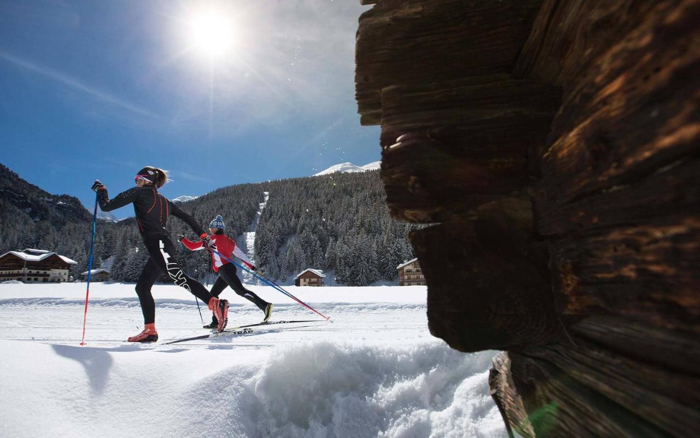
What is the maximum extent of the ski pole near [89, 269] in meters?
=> It's 1.47 m long.
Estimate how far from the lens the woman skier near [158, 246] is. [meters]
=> I'd estimate 3.23 m.
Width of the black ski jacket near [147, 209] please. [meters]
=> 0.42 m
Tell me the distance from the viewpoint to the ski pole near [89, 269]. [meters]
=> Maybe 3.68 m.
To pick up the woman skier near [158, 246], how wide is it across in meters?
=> Around 0.50 m across.
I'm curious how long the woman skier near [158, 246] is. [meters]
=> My estimate is 1.47 m.
